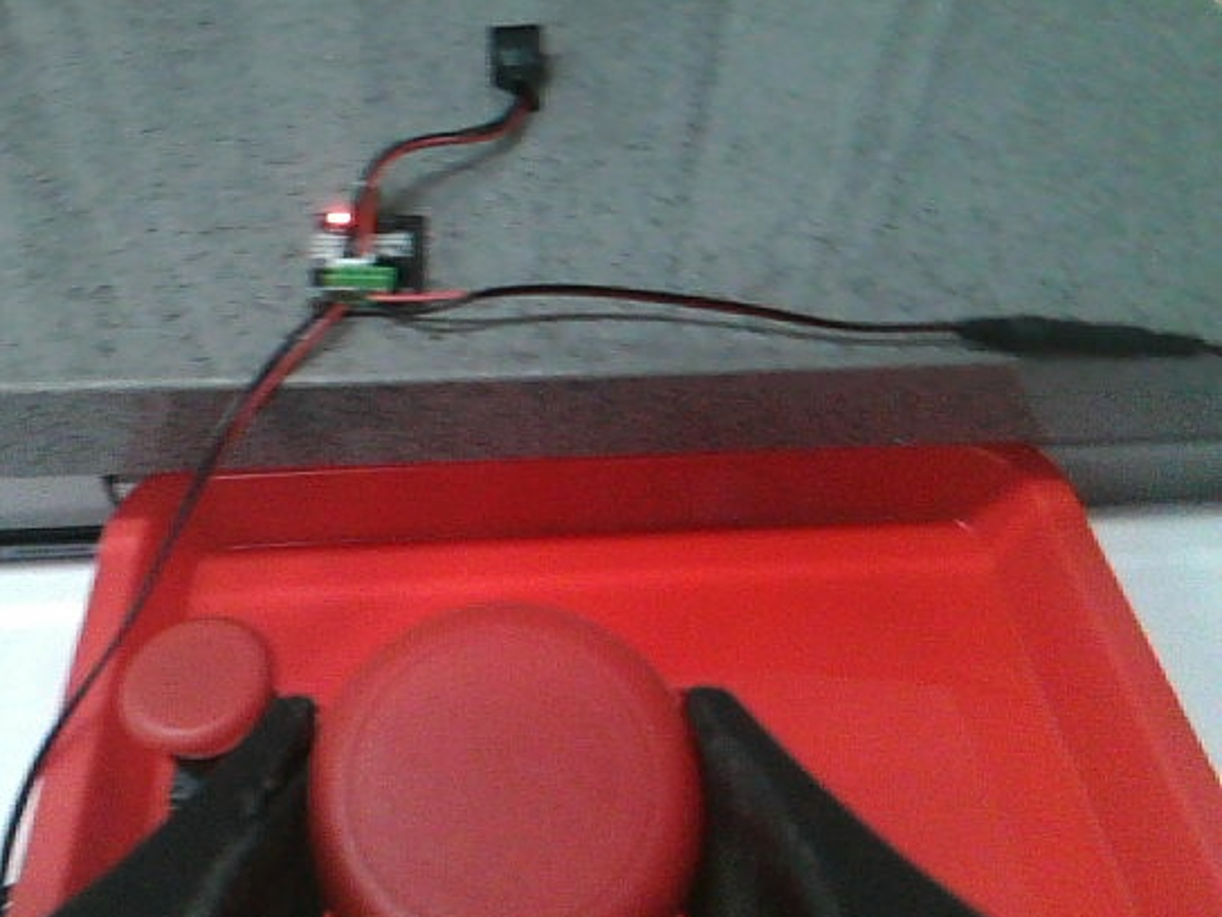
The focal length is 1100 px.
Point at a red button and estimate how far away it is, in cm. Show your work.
Position in the image: (506, 803)
Edges: (315, 838), (697, 783)
Size in pixels = √((697 − 315)² + (838 − 783)²) = 386 px
True size ≈ 3.3 cm
Depth = focal length × true size ÷ size in pixels = 1100 × 3.3 ÷ 386 = 9.4 cm
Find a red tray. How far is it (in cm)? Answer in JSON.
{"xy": [915, 612], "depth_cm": 38.4}
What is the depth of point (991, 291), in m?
0.359
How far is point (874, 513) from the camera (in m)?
0.402
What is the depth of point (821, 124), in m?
0.426
